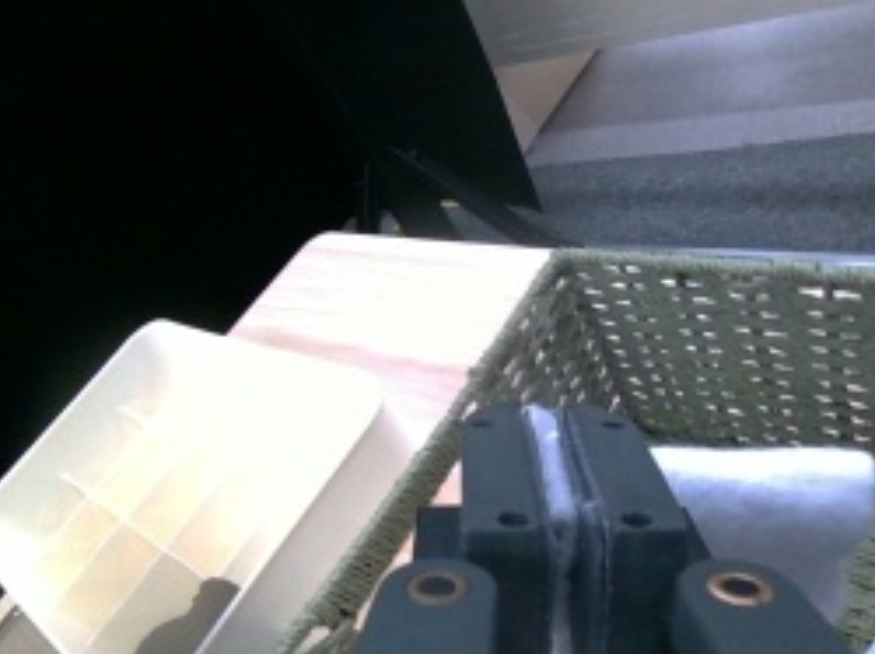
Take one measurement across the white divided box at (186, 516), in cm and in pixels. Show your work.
Physical size ~ 20.3 cm
Edges: (63, 652), (325, 365)
Size in pixels = sqrt((325 - 63)**2 + (652 - 365)**2) = 389 px
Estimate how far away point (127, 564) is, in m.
0.455
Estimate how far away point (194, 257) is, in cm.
146.8
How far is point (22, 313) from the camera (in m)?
1.269
